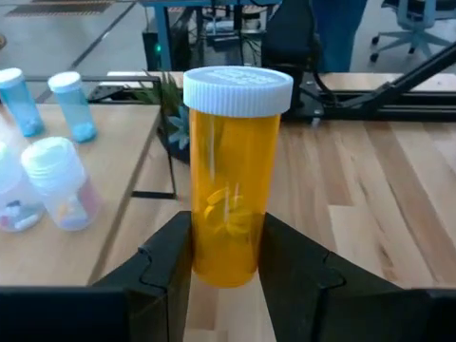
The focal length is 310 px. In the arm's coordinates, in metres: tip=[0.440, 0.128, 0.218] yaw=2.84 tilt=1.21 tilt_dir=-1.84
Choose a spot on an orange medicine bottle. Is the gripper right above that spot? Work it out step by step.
Orange medicine bottle: pixel (234, 180)
Going straight down, the gripper lands at: (229, 227)
Error right in the image ~ 0.002 m
Error up in the image ~ -0.009 m (measured parallel to the ground, though from here the point appears above the landing spot)
Image right, in the arm's axes = (cos(yaw), sin(yaw)) = (cos(2.84), sin(2.84)) = (-0.955, 0.297)
Image up, in the arm's axes = (-sin(yaw), cos(yaw)) = (-0.297, -0.955)
Move = error right * image right + error up * image up = 0.002 * (-0.955, 0.297) + (-0.009) * (-0.297, -0.955) = (0.001, 0.009) m
New position = tip + move = (0.440, 0.128) + (0.001, 0.009) = (0.441, 0.137) m
Distance to move = sqrt(0.001**2 + 0.009**2) = 0.009 m
Lined up (within 0.02 m)? 0.009 < 0.02, so yes
